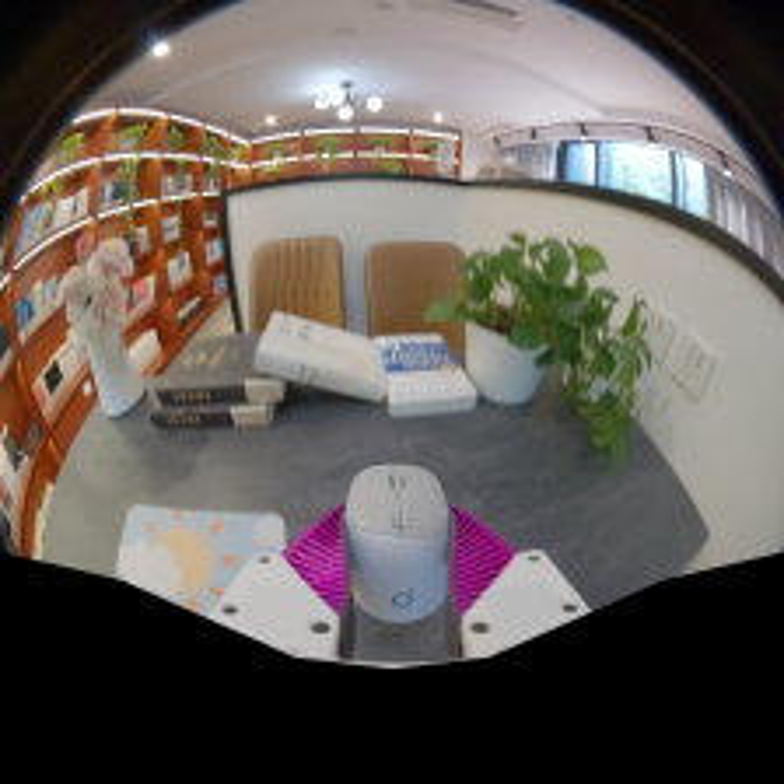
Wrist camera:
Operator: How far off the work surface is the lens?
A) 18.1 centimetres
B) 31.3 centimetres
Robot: B) 31.3 centimetres
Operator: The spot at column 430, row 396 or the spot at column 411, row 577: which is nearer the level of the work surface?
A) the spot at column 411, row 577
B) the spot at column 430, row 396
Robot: B) the spot at column 430, row 396
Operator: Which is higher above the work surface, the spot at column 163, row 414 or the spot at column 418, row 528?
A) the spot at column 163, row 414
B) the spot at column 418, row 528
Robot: B) the spot at column 418, row 528
